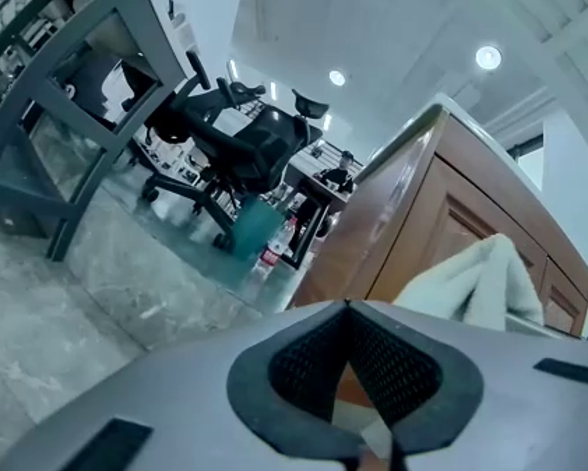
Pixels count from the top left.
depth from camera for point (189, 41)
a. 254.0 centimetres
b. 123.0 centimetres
a
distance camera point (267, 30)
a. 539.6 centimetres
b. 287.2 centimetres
a
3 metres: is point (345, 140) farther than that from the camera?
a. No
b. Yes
b
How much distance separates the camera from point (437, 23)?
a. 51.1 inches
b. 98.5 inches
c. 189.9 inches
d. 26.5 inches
b
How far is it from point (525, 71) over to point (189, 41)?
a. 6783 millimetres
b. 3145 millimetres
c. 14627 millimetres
a
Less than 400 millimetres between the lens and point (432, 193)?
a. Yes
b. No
a
